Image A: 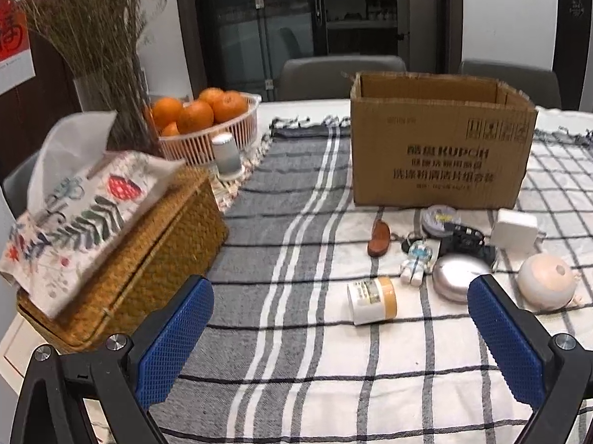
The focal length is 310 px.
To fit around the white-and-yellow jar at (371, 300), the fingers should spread 41 mm.
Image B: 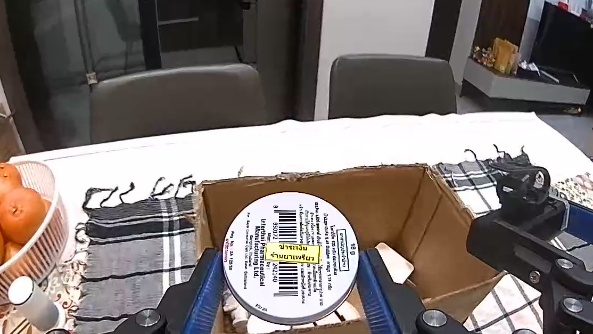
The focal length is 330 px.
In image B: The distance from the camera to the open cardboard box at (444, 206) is 297 mm.
